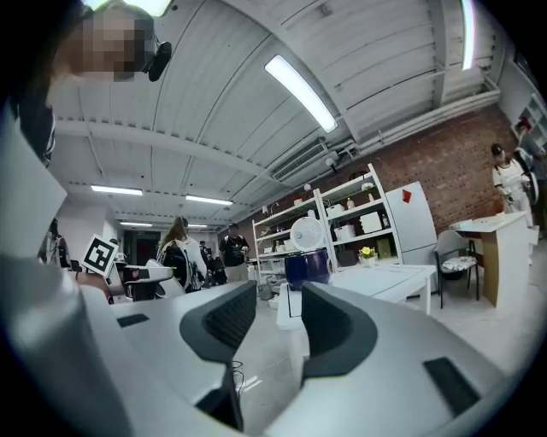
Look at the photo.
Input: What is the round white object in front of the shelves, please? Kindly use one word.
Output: Fan
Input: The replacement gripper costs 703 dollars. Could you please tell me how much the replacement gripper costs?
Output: The replacement gripper costs 703 dollars.
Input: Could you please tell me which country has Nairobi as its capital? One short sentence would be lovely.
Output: Nairobi is the capital of Kenya.
Input: How much distance separates the camera from the spot at (380, 180)?
Output: 1.91 m.
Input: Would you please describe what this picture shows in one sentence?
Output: A wide-angle view past a gripper's dark jaws shows a bright indoor workspace with several people, white shelves, tables and a brick wall.
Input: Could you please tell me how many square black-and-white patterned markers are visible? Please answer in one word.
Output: One
Input: Which lies at a shorter distance from the camera: the spot at (302, 106) or the spot @ (307, 266)?
Output: The spot @ (307, 266).
Input: Now find how far the spot at (349, 243) is from the spot @ (307, 266).
Output: 2.00 m.
